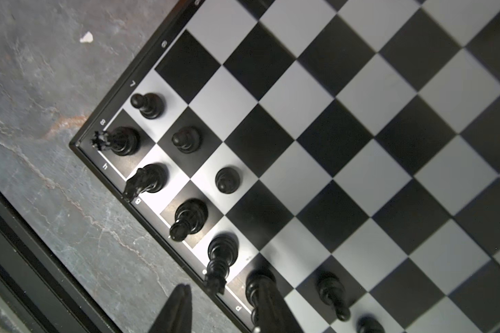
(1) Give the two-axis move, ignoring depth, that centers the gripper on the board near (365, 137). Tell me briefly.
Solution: About 0.086 m to the right and 0.039 m up.
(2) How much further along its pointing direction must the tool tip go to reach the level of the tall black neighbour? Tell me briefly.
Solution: Around 0.032 m to go.
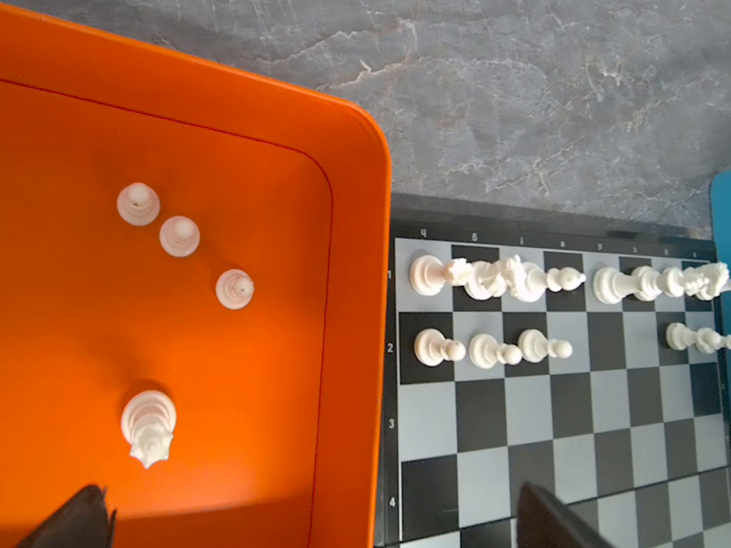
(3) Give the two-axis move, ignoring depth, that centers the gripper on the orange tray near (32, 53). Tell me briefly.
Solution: About 0.090 m to the left and 0.079 m up.
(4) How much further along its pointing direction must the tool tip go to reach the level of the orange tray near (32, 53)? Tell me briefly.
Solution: Around 0.094 m to go.
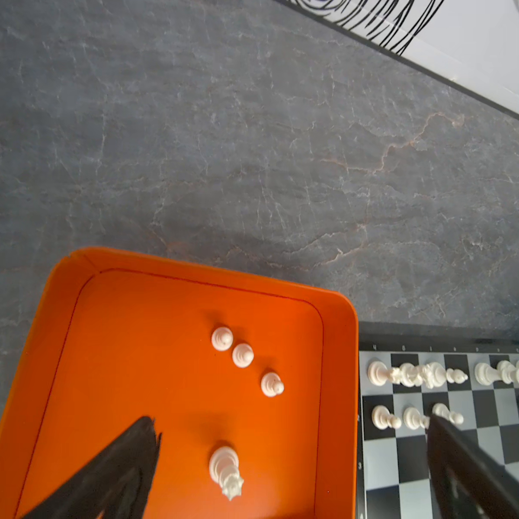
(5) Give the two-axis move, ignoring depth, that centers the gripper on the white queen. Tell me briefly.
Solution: About 0.039 m to the left and 0.095 m down.
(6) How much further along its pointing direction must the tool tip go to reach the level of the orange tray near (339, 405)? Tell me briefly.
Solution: Around 0.081 m to go.
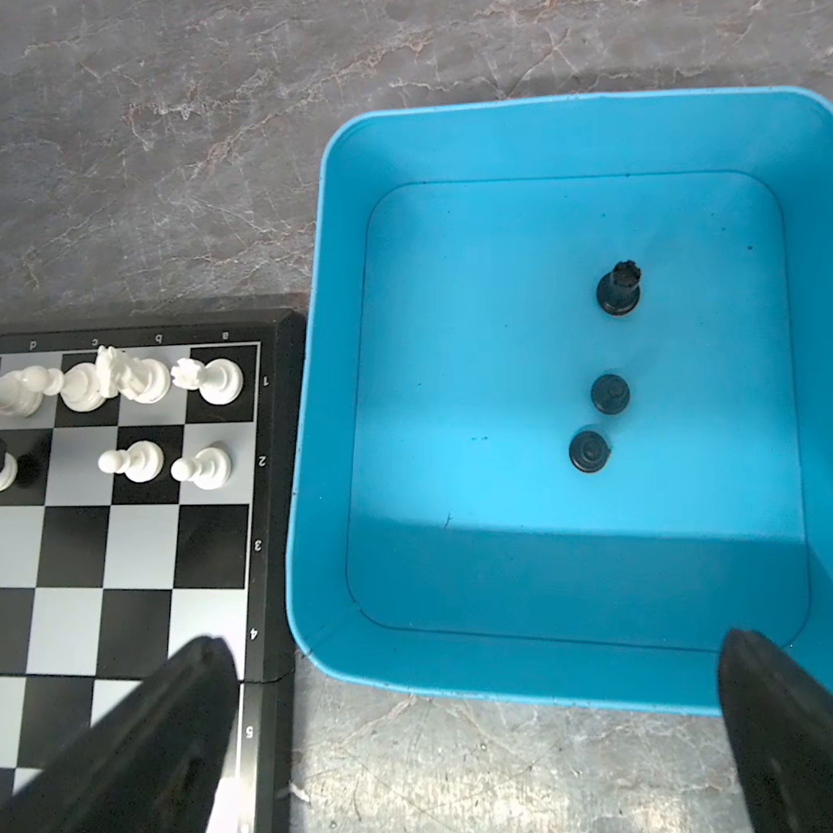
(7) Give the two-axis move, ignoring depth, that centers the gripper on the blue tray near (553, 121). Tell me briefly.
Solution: About 0.032 m to the right and 0.070 m up.
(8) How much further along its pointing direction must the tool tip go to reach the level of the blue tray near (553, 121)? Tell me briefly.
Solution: Around 0.152 m to go.
